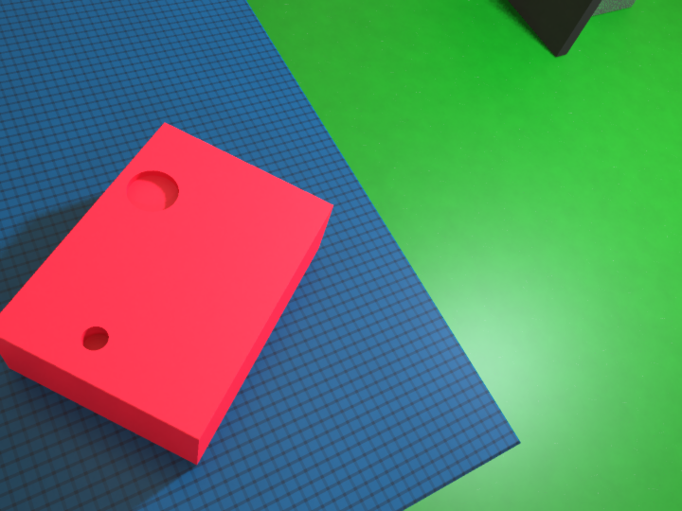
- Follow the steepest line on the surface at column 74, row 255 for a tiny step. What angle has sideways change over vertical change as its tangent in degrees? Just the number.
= 90
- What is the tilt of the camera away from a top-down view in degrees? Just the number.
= 33
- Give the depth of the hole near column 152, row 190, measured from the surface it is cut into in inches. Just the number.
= 0.2
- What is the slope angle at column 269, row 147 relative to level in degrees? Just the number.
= 0
